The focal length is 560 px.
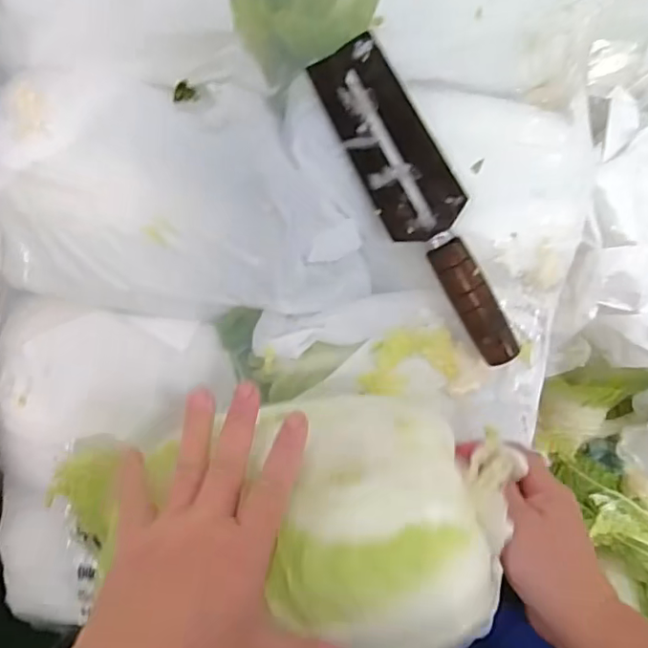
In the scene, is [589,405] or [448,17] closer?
[448,17]

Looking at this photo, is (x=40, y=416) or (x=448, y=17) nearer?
(x=448, y=17)

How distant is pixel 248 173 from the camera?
409 millimetres

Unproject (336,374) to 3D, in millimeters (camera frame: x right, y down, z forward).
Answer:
(10, 39, 434)

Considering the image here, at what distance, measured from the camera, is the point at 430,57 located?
39.6 centimetres

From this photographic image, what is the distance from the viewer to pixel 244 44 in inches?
15.57

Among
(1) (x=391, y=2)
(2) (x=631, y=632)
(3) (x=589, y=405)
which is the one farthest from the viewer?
(3) (x=589, y=405)

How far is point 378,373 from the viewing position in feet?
1.426

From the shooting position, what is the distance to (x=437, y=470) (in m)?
0.340

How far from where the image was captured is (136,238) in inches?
16.04

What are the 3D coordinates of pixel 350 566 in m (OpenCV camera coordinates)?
(0.014, 0.128, 0.296)

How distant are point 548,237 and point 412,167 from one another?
0.118m

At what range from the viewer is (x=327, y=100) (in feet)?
1.304

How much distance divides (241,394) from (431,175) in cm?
20.8

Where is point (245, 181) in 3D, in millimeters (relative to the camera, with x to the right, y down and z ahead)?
(-58, -104, 410)

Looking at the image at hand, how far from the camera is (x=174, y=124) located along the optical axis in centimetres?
39.7

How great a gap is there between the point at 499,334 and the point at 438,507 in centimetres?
14.6

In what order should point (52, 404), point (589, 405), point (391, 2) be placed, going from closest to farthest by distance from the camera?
1. point (391, 2)
2. point (52, 404)
3. point (589, 405)

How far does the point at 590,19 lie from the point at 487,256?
0.185 metres

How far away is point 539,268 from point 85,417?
378 millimetres

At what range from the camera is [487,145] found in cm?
40.4

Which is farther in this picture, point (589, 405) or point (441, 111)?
point (589, 405)

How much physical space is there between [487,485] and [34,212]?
36.0cm
